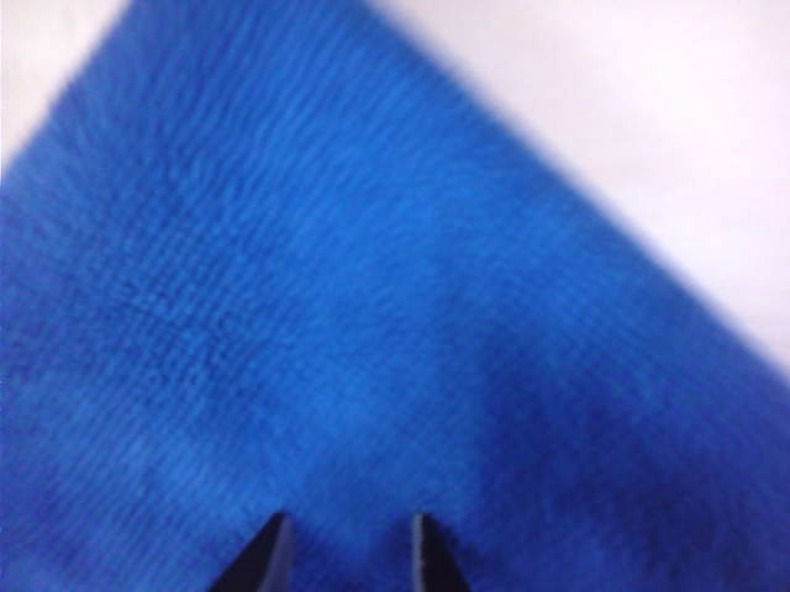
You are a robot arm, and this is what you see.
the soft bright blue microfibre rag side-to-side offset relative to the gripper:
12 mm to the left.
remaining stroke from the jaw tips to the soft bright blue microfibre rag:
34 mm.
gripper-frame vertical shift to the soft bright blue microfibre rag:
26 mm up.
